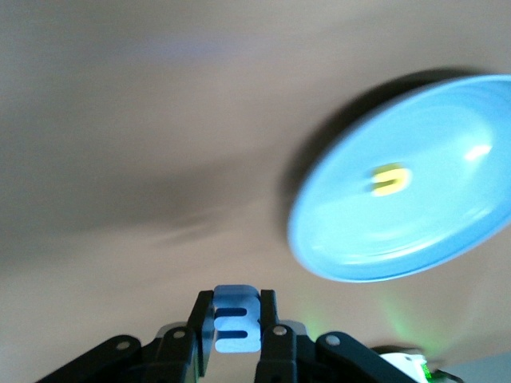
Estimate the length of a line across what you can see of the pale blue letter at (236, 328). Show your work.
True size ~ 3.4 cm
Edges: (236, 285), (236, 353)
Apparent size = 353 - 285 = 68 px
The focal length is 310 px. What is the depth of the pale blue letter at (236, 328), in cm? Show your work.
Distance from the camera = focal length * true size / apparent size = 310 * 3.4 / 68 = 15.5 cm
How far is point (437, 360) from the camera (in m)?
0.61
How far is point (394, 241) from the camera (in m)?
0.28
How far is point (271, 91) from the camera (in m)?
0.17
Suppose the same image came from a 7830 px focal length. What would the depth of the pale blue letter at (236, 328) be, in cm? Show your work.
Distance from the camera = focal length * true size / apparent size = 7830 * 3.4 / 68 = 391.5 cm
